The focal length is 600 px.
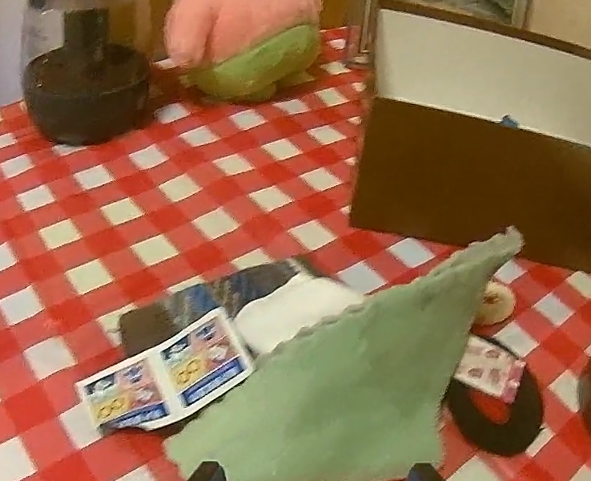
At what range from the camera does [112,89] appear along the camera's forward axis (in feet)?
1.657

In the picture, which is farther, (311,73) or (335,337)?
(311,73)

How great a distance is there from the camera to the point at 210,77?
1.880ft

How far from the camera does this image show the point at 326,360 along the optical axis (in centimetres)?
30.6

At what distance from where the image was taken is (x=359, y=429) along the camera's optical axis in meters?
0.309

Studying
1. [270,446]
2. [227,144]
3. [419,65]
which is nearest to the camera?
[270,446]

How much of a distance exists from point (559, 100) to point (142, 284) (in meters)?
0.494

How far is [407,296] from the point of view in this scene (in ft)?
1.029

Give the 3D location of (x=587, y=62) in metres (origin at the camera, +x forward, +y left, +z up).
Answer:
(0.586, -0.314, 0.206)

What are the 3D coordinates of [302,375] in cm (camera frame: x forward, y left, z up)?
(30.5, -0.3, -6.9)

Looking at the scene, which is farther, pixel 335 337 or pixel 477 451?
pixel 477 451

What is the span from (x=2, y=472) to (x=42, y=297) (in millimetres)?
134

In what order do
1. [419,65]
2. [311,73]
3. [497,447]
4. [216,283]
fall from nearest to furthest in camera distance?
[497,447], [216,283], [419,65], [311,73]

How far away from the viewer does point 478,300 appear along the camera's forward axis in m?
0.335

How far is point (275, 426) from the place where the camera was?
300mm

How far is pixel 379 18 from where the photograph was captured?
21.98 inches

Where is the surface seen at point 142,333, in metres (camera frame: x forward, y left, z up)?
(0.354, 0.094, -0.054)

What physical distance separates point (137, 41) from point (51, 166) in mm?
135

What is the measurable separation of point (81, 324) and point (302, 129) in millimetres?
301

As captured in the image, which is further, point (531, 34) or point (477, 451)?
point (531, 34)

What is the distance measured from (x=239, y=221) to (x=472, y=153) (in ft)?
0.606

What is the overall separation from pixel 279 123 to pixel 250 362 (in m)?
0.321

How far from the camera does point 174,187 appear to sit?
49.7 cm
